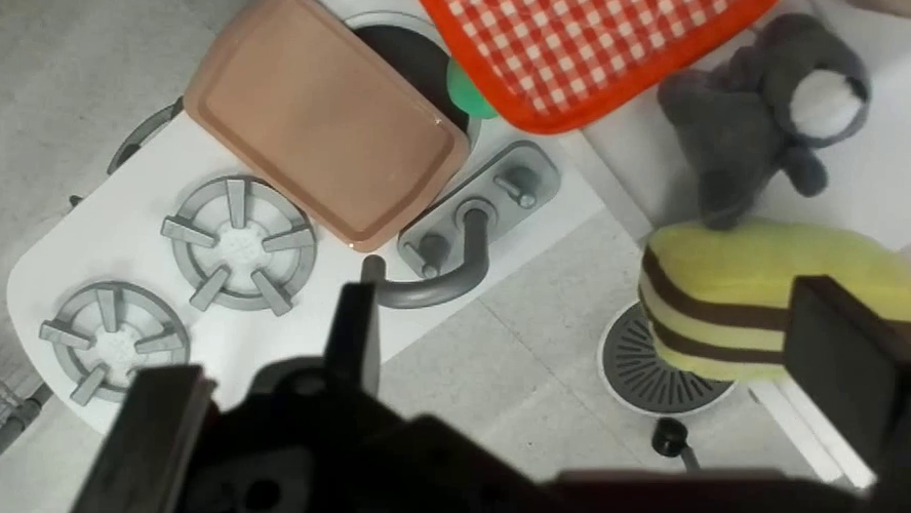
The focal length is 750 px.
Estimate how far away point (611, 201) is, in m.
0.27
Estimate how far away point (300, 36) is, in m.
0.62
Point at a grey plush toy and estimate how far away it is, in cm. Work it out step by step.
Location: (763, 109)
Edge pixels: (746, 46), (803, 194)
Size in pixels = √((803 − 746)² + (194 − 46)²) = 159 px
Real size ≈ 4.9 cm
Distance from the camera = focal length × real size / size in pixels = 750 × 4.9 / 159 = 23.1 cm
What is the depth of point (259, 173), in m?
0.66
